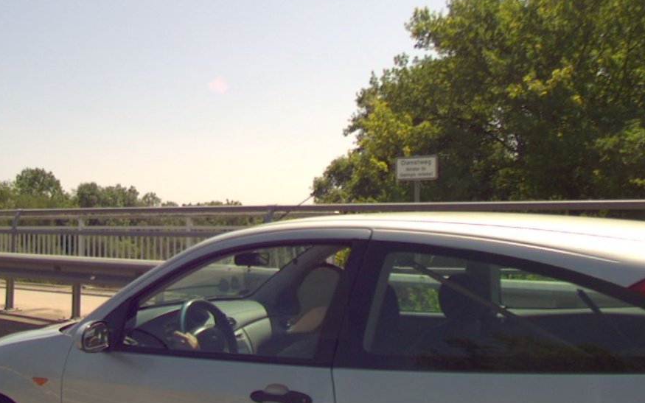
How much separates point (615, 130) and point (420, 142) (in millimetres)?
4807

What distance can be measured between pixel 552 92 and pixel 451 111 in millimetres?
6798

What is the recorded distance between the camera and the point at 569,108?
22.8 metres

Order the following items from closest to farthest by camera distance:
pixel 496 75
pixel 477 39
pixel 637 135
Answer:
pixel 637 135 < pixel 477 39 < pixel 496 75

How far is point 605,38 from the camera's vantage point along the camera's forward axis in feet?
91.2

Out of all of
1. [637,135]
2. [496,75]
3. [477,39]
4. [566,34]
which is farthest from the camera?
[496,75]

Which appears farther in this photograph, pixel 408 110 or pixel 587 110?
pixel 408 110

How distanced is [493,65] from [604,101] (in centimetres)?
310

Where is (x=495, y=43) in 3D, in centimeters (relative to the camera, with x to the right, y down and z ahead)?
(497, -460, 2362)

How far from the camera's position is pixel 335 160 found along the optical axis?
116ft

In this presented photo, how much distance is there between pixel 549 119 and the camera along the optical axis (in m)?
21.3

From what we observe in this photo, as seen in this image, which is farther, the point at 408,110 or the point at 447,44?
the point at 408,110

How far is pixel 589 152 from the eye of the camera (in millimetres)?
20671

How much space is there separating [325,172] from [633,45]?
48.9 ft

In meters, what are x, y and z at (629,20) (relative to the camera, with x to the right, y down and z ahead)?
(8.45, -4.98, 23.27)

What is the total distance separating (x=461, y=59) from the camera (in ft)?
89.5

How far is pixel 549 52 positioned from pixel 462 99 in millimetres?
5975

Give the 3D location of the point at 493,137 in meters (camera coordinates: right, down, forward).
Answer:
(5.59, -2.12, 26.82)

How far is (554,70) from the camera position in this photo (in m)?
21.8

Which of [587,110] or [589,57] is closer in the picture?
[587,110]

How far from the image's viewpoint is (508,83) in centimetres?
2205

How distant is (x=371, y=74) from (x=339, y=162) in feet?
28.5

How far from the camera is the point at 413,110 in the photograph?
2563cm
